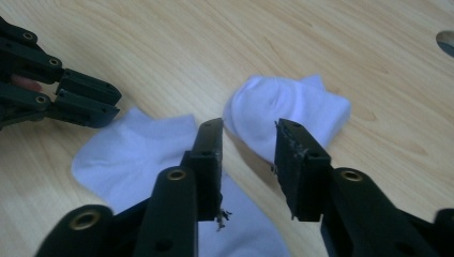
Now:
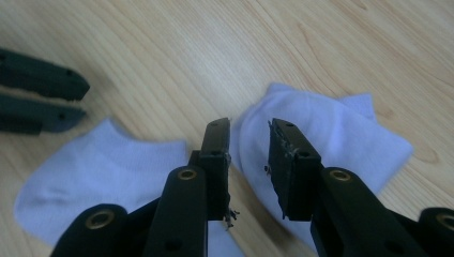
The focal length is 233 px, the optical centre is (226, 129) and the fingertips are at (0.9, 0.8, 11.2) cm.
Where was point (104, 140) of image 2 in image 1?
[133, 122]
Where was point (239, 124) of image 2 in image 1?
[229, 102]
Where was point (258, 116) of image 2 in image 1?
[243, 93]
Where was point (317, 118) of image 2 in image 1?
[284, 90]
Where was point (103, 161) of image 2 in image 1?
[133, 136]
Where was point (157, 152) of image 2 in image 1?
[172, 124]
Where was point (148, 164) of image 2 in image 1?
[166, 133]
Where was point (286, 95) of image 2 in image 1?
[261, 79]
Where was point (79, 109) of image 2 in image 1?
[115, 108]
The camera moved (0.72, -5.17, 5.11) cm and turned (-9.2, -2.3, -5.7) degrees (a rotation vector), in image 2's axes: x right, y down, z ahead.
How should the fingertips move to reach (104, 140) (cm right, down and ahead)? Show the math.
Match in image 1: (133, 122)
Lens distortion: small
Without the rotation = (133, 122) rotated by (9.2, 2.3, 5.7) degrees = (145, 76)
Disparity in y = 76 - 140 = -64 px
Pixels from centre = 76 - 129 = -53 px
Depth = (focal length × move down - pixels from centre × move ahead) / disparity = (233 × (-5.17) - (-53) × 5.11) / (-64) = (-1204.61 - (-270.83)) / (-64) = -933.78 / (-64) = 14.6 cm
Right of the camera = (x - centre x) × depth / focal length = (104 - 226) × 14.6 / 233 = -7.6 cm
Down from the camera = (y - centre y) × depth / focal length = (140 - 129) × 14.6 / 233 = 0.7 cm
Offset = (right, down, depth) - fingertips = (-7.6, 0.7, 14.6) - (0.9, 0.8, 11.2) = (-8.5, -0.1, 3.4) cm
If I closed now, would that point be between the fingertips? no
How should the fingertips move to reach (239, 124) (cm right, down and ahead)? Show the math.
Match in image 1: (229, 102)
Lens distortion: small
Without the rotation = (229, 102) rotated by (9.2, 2.3, 5.7) degrees = (243, 64)
Disparity in y = 64 - 124 = -60 px
Pixels from centre = 64 - 129 = -65 px
Depth = (focal length × move down - pixels from centre × move ahead) / disparity = (233 × (-5.17) - (-65) × 5.11) / (-60) = (-1204.61 - (-332.15)) / (-60) = -872.46 / (-60) = 14.5 cm
Right of the camera = (x - centre x) × depth / focal length = (239 - 226) × 14.5 / 233 = 0.8 cm
Down from the camera = (y - centre y) × depth / focal length = (124 - 129) × 14.5 / 233 = -0.3 cm
Offset = (right, down, depth) - fingertips = (0.8, -0.3, 14.5) - (0.9, 0.8, 11.2) = (-0.1, -1.1, 3.3) cm
If I closed now, would that point be between the fingertips? no
